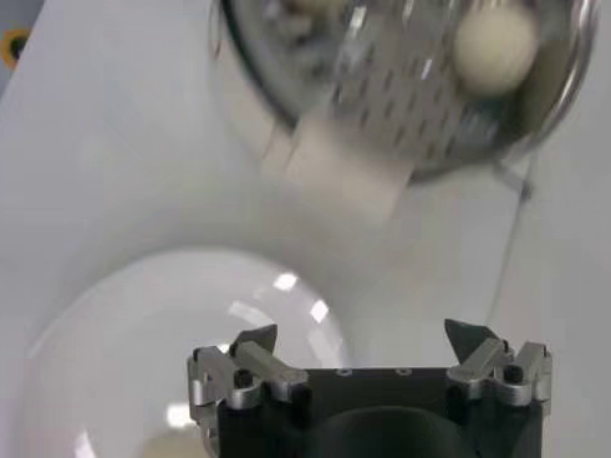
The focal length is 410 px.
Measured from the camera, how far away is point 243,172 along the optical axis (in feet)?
1.462

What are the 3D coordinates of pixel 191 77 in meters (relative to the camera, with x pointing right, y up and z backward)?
(-0.115, 0.153, -0.431)

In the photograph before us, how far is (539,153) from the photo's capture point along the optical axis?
567 millimetres

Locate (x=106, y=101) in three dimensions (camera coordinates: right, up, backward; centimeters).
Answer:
(-18.8, 12.1, -40.9)

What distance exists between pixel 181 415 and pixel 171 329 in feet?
0.290

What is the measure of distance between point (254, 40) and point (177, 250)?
0.747 feet

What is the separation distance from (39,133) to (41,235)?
0.302 ft

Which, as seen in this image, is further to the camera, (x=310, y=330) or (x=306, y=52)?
(x=310, y=330)

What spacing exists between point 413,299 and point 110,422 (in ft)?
1.151

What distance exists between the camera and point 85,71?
404 millimetres

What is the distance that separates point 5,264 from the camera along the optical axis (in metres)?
0.384

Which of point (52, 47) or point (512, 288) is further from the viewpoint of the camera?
point (512, 288)

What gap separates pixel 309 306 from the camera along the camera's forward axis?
17.18 inches

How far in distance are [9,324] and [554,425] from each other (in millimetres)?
550

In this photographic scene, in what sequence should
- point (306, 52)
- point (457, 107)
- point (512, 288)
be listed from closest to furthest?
1. point (306, 52)
2. point (457, 107)
3. point (512, 288)

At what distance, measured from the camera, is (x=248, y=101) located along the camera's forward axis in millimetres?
353

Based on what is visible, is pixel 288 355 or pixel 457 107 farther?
pixel 288 355

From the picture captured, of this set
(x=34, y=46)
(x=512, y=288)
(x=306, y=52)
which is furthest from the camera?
(x=512, y=288)

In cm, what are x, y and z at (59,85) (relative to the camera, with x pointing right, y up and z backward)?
(-22.4, 13.1, -39.8)

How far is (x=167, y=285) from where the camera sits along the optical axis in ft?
1.332

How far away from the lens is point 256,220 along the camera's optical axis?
449 mm

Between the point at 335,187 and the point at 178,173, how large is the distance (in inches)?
8.53

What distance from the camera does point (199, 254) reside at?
401 millimetres
